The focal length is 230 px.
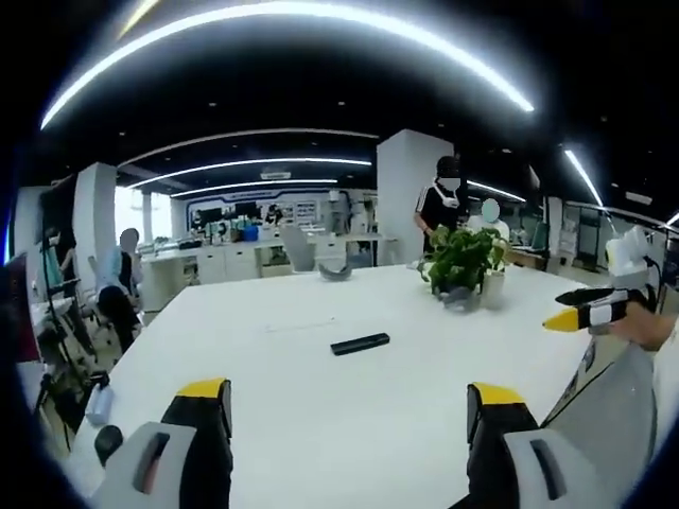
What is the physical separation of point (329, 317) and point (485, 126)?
2.959 m

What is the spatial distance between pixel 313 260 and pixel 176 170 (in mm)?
3870

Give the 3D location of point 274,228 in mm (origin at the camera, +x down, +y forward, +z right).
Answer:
(-593, 2896, -1047)

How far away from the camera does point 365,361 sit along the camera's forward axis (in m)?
0.476

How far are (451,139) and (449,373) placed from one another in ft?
10.851

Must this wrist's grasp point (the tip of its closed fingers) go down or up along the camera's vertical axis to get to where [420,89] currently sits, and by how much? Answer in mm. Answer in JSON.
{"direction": "up", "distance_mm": 1910}

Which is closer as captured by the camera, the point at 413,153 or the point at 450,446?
the point at 450,446

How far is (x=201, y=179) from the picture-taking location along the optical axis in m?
3.909

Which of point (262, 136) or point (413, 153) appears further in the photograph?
point (262, 136)

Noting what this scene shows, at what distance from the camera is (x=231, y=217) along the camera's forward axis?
4.226 metres

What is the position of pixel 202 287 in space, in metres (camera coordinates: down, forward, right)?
(0.083, 0.980, -0.775)

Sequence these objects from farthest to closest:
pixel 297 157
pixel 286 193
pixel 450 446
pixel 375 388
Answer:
1. pixel 286 193
2. pixel 297 157
3. pixel 375 388
4. pixel 450 446

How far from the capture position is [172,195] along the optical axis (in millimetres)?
3749

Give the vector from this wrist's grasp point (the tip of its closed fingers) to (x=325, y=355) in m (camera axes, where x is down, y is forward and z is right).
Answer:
(0.145, 0.372, -0.058)

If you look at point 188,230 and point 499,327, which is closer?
point 499,327

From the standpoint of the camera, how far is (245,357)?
0.466 m

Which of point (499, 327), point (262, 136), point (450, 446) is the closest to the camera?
point (450, 446)

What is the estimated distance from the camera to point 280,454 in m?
0.232

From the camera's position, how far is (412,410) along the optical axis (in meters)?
0.320

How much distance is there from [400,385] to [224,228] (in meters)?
4.410

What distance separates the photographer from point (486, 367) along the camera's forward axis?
40.5 cm

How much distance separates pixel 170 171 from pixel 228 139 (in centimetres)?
166.1

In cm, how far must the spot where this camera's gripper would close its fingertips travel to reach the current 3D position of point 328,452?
24.3

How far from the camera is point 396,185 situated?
2.852 m

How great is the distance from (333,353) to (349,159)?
4.215 meters

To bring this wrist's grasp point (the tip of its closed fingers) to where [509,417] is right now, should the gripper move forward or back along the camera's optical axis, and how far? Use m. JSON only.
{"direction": "back", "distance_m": 0.065}

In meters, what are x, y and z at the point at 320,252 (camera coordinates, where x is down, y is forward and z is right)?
(-0.229, 2.675, -0.362)
